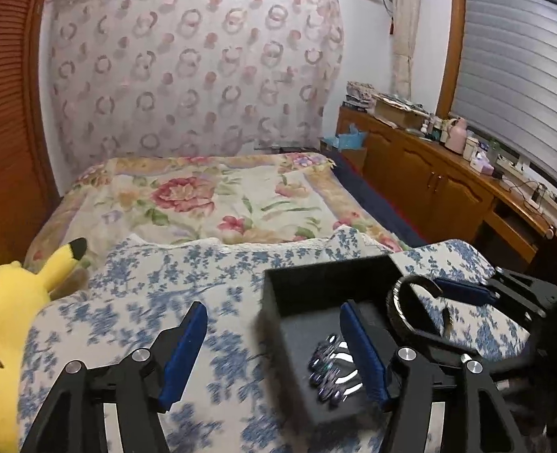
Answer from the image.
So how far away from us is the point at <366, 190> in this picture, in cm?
113.2 cm.
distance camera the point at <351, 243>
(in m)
0.673 m.
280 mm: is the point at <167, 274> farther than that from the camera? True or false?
True.
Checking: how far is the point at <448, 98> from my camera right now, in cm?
140.2 cm.
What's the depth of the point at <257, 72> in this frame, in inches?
65.0 in.
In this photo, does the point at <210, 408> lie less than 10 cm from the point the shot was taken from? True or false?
False.
